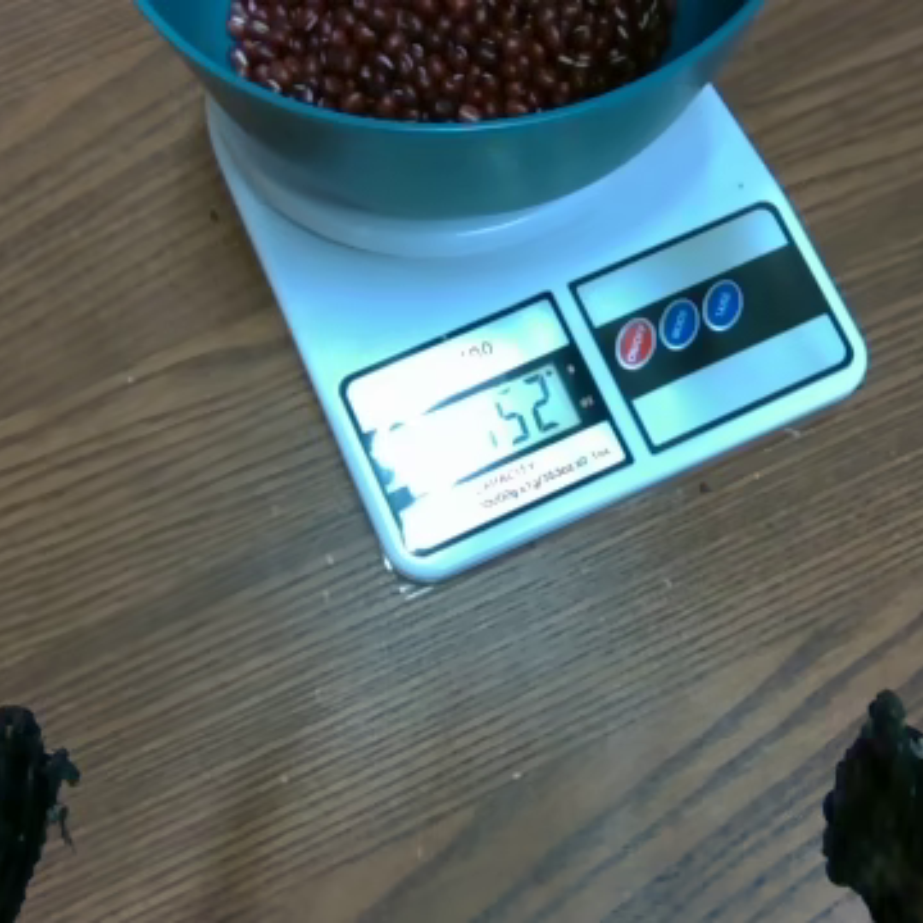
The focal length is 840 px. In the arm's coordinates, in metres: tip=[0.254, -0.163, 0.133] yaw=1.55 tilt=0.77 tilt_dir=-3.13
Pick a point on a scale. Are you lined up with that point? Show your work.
Scale: at (555, 347)
Going straight down, the gripper lands at: (469, 746)
Offset right in the picture ≈ 0.024 m
Offset up in the picture ≈ 0.110 m
Picture right, in the arm's axes = (cos(yaw), sin(yaw)) = (cos(1.55), sin(1.55)) = (0.021, 1.000)
Picture up, in the arm's axes = (-sin(yaw), cos(yaw)) = (-1.000, 0.021)
Move = offset right × picture right + offset up × picture up = 0.024 × (0.021, 1.000) + 0.110 × (-1.000, 0.021) = (-0.109, 0.026) m
Target = tip + move = (0.254, -0.163) + (-0.109, 0.026) = (0.145, -0.137) m
Distance to move = √((-0.109)² + 0.026²) = 0.112 m
Lined up (within 0.02 m)? 0.112 ≥ 0.02, so no
